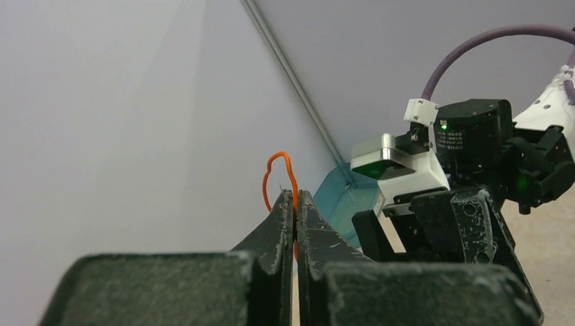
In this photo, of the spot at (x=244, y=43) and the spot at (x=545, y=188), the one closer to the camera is the spot at (x=545, y=188).
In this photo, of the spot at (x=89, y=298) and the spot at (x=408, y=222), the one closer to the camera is the spot at (x=89, y=298).
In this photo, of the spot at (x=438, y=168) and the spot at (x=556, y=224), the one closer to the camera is the spot at (x=438, y=168).
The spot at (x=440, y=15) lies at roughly 0.734 m from the camera.
